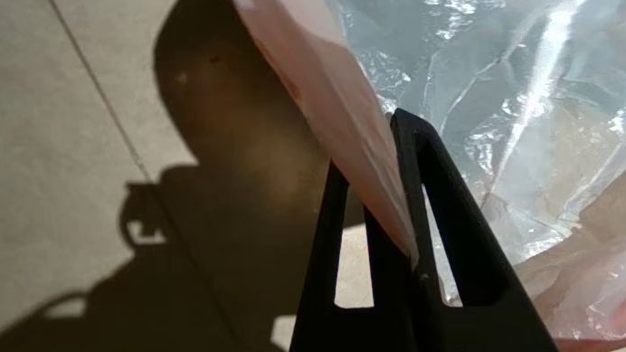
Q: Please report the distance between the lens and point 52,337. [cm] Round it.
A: About 40cm.
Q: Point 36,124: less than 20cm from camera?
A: No.
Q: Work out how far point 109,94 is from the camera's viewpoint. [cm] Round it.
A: About 40cm.
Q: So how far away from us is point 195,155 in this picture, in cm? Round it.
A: About 40cm.
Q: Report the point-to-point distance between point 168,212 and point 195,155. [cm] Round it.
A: About 4cm.
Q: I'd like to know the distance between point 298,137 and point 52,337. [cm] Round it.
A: About 21cm.
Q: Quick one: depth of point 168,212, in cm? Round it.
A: About 40cm.
